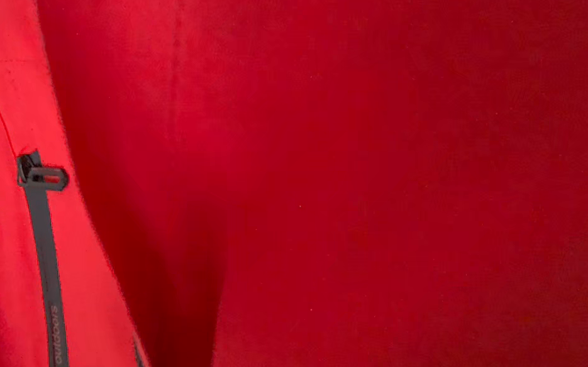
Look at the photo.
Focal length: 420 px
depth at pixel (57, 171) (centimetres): 15.9
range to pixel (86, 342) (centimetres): 16.9
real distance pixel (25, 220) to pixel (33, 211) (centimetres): 0.9
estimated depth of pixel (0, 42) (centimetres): 14.8
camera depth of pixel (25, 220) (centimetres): 17.9
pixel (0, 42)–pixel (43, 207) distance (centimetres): 6.4
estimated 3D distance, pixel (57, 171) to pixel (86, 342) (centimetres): 7.3
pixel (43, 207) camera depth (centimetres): 17.1
